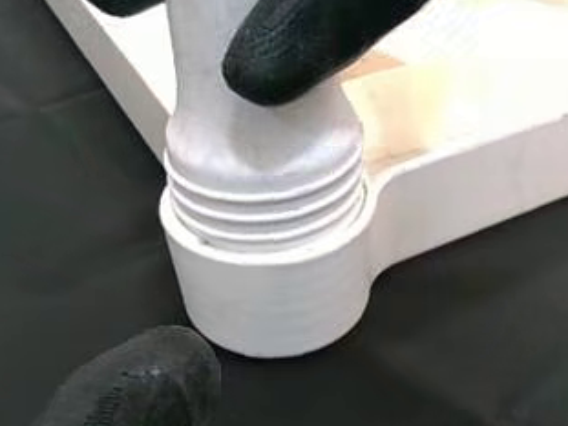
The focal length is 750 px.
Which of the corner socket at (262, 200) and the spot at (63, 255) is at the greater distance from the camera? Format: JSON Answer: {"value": "spot at (63, 255)"}
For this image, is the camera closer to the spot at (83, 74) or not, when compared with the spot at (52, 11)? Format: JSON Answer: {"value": true}
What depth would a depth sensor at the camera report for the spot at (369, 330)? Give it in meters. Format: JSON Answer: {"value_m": 0.223}
